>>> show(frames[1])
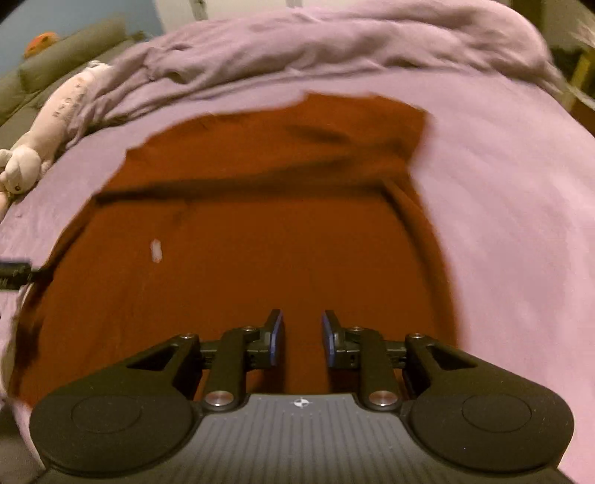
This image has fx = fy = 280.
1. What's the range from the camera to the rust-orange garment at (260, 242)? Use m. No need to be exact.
0.20 metres
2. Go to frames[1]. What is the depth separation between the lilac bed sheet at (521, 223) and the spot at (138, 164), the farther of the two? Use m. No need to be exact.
0.18 metres
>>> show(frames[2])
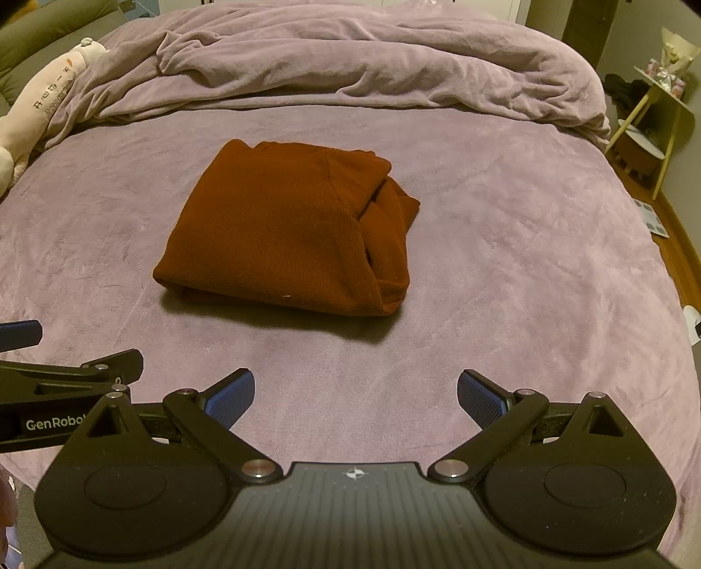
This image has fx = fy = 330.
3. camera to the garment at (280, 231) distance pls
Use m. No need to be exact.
0.28 metres
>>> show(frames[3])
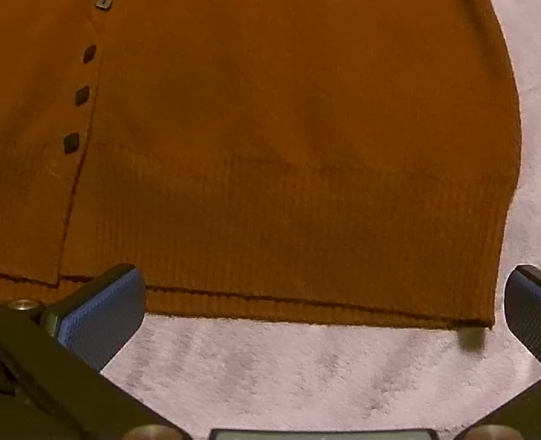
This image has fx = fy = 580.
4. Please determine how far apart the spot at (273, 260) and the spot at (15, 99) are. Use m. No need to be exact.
0.17 metres
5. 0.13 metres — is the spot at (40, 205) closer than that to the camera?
nope
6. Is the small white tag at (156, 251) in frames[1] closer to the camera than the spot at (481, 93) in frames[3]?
yep
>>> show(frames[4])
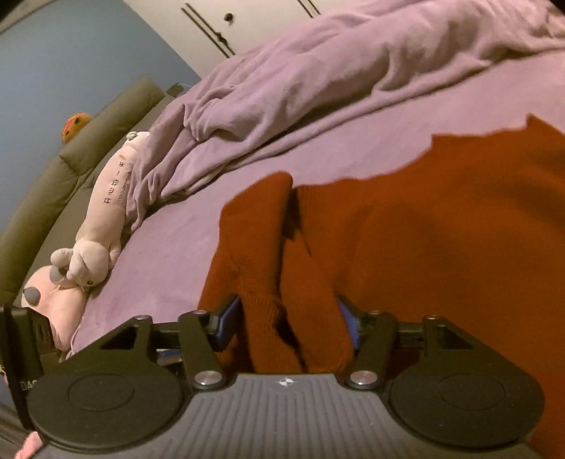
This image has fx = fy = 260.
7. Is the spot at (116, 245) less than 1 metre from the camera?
yep
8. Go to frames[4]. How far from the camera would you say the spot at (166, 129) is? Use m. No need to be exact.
0.63 metres
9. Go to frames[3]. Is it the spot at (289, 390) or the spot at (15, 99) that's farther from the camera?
the spot at (15, 99)
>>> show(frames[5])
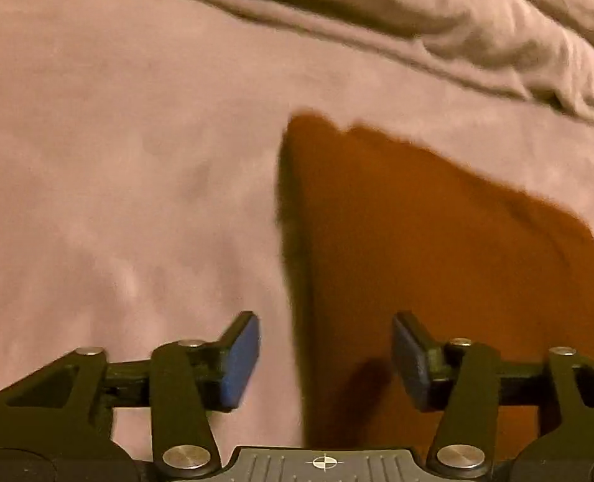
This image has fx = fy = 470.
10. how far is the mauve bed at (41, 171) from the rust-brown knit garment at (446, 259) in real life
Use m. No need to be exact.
0.24 metres
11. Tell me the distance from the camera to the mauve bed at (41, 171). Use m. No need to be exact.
0.25 metres
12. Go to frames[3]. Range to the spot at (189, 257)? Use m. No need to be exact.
0.27 metres
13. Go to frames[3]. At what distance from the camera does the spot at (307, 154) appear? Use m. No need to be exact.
0.28 metres
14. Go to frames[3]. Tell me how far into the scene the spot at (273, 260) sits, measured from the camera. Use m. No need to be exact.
0.27 metres
